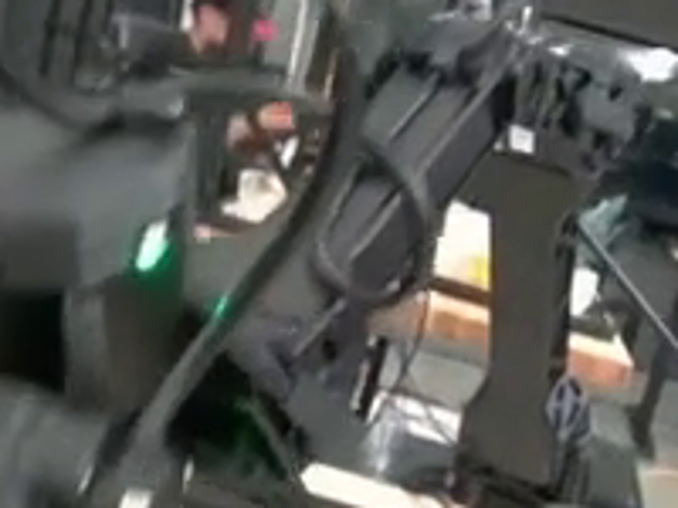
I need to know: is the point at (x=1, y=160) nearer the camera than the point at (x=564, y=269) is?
yes
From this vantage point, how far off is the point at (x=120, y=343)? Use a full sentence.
Along the camera's viewing axis, the point at (x=120, y=343) is 0.267 m out.
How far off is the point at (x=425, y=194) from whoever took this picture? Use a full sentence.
Along the camera's viewing axis, the point at (x=425, y=194) is 0.440 m out.
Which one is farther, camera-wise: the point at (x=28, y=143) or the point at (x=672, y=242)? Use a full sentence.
Comparing the point at (x=672, y=242) and the point at (x=28, y=143), the more distant object is the point at (x=672, y=242).
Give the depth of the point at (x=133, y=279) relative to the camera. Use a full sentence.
The camera is separated from the point at (x=133, y=279) by 0.265 m.
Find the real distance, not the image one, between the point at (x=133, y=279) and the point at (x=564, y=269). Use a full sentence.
A string stretched from the point at (x=133, y=279) to the point at (x=564, y=269) would measure 0.368 m.
